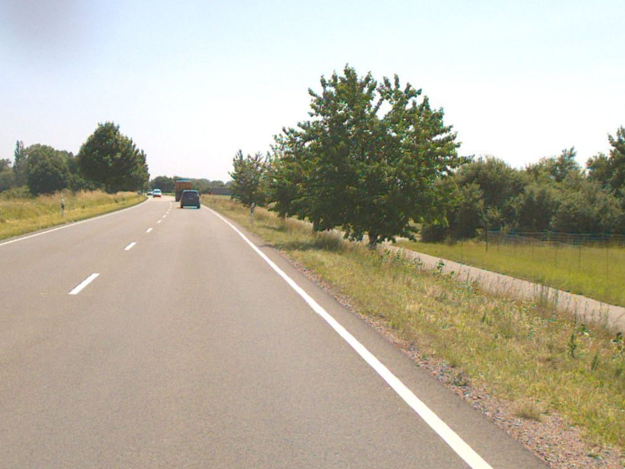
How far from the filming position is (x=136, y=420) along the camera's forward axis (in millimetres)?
6920

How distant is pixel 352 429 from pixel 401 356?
3.15 meters

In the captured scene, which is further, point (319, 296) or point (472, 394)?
point (319, 296)

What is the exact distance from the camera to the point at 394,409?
7.47 m

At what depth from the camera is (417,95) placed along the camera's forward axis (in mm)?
33265

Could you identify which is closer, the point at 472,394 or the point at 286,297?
the point at 472,394

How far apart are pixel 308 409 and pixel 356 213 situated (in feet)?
81.9

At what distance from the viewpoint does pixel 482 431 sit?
6.80m

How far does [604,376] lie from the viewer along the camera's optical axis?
10.2 m

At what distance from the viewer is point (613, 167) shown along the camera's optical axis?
196ft

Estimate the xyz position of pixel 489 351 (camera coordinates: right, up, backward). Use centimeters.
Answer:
(185, -117, -1112)

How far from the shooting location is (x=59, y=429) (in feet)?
21.8

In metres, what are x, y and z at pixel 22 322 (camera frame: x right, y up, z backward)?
(-3.36, -0.98, -11.75)

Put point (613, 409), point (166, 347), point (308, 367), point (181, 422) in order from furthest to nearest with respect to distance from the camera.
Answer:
point (166, 347), point (308, 367), point (613, 409), point (181, 422)

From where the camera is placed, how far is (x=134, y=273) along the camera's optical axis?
19.3 meters

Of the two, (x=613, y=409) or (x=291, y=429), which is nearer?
(x=291, y=429)

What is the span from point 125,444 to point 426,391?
2.73 m

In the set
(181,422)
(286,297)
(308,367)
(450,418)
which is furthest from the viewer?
(286,297)

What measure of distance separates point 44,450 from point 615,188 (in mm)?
54143

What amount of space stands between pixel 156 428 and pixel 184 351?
10.6 ft

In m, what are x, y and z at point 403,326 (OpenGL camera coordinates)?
(1.06, -1.03, -12.41)

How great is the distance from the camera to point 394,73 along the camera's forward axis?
3275cm

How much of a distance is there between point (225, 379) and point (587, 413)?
9.20 feet
